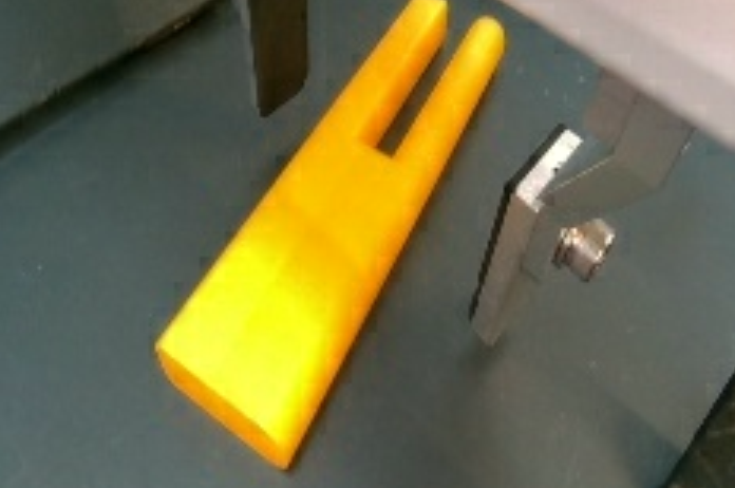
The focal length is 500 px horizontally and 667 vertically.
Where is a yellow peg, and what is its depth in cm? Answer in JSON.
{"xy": [264, 340], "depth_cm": 12.2}
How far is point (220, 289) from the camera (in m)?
0.128
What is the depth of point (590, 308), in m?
0.145
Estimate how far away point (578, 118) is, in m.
0.186
